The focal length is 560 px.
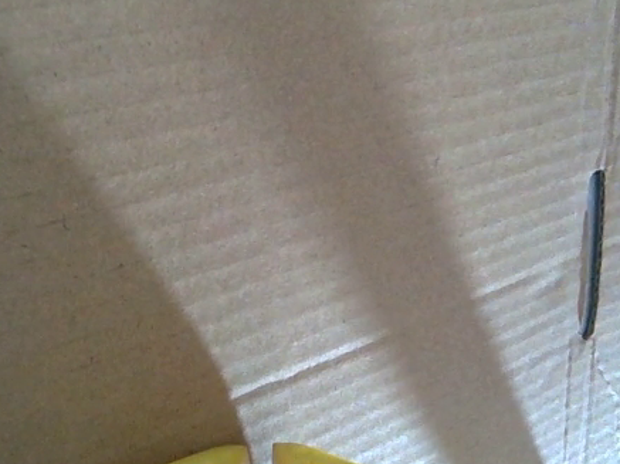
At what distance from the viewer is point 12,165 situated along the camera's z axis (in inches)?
2.46

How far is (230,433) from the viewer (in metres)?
0.085

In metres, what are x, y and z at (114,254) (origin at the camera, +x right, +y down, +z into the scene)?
(-0.026, 0.003, 0.070)

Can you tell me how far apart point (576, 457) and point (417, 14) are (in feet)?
0.372

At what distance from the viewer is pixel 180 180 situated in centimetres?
7.3

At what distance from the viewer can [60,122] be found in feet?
0.211

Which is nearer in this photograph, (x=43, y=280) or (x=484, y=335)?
(x=43, y=280)

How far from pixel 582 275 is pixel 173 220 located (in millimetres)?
91

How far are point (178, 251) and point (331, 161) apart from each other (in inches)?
1.06

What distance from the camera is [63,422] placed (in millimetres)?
71

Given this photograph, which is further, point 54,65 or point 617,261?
point 617,261

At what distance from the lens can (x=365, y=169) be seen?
89 mm

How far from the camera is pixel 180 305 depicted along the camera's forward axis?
77mm

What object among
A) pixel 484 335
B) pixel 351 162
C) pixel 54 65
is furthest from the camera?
pixel 484 335

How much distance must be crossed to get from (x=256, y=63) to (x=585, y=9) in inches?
2.69

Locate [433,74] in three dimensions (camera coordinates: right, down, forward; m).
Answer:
(0.019, -0.025, 0.093)

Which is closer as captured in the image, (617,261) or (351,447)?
(351,447)

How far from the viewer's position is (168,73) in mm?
70

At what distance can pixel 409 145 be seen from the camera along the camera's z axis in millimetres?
93

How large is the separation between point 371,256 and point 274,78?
0.106ft

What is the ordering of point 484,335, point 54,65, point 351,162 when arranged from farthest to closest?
point 484,335
point 351,162
point 54,65

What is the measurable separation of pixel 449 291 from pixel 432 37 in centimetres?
4.3

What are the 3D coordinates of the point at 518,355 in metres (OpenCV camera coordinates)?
(0.043, 0.026, 0.118)
